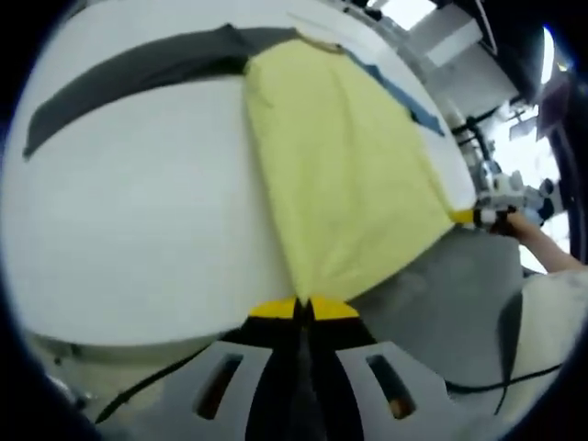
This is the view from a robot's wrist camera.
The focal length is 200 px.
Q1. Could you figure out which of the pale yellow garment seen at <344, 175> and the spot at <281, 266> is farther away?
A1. The pale yellow garment seen at <344, 175>

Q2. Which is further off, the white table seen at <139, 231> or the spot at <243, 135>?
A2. The spot at <243, 135>

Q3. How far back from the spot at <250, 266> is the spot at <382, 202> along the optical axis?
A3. 0.080 m

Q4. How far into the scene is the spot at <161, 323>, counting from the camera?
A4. 0.085 m

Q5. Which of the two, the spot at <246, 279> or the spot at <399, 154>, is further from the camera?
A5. The spot at <399, 154>

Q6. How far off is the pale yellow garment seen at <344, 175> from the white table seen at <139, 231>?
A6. 0.180 m

